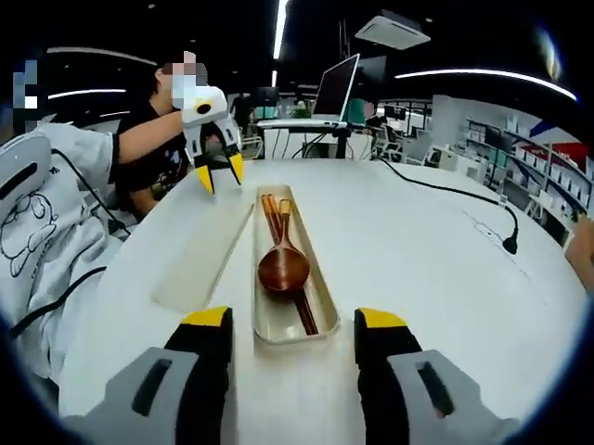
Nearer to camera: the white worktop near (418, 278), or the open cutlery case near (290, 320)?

the open cutlery case

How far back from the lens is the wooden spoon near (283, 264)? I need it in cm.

around 14.2 centimetres

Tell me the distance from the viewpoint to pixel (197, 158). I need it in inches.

around 10.8 inches

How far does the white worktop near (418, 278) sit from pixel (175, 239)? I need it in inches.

around 10.8 inches

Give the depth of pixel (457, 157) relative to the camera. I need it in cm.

around 211.0 centimetres

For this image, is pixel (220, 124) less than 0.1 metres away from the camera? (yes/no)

no

